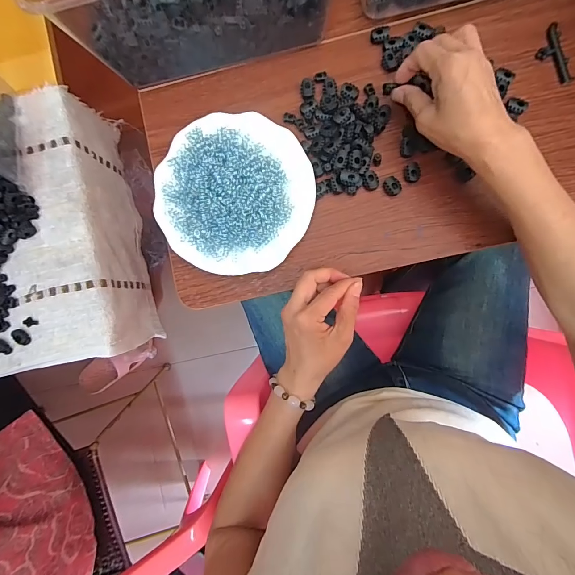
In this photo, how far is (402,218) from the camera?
0.39 meters

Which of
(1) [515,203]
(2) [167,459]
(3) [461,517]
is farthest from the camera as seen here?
(2) [167,459]

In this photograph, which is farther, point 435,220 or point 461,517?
point 435,220

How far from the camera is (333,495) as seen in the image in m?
0.27

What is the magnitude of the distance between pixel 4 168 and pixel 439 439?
0.57 meters

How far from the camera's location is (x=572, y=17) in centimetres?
37.1

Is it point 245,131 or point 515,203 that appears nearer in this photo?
point 515,203

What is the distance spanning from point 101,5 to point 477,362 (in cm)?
65.3

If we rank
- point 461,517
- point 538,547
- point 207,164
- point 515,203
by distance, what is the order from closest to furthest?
1. point 538,547
2. point 461,517
3. point 515,203
4. point 207,164

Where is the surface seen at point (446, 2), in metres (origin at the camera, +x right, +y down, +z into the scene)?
(0.179, -0.322, 0.372)

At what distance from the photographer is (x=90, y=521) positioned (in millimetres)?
546

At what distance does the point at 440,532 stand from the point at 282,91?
0.46 m

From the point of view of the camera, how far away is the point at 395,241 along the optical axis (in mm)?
387

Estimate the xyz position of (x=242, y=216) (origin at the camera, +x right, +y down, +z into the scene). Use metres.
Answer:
(-0.052, -0.081, 0.377)

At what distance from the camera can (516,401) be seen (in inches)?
19.01

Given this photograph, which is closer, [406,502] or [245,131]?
[406,502]

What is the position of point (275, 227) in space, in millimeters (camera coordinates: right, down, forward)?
(-14, -69, 381)

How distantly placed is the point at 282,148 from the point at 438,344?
366 millimetres

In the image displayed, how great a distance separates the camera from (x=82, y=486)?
557 millimetres

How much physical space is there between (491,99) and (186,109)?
1.093 feet

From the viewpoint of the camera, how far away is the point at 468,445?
26.8 cm

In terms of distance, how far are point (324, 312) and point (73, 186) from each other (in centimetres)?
38.0

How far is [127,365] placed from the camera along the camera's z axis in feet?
2.85
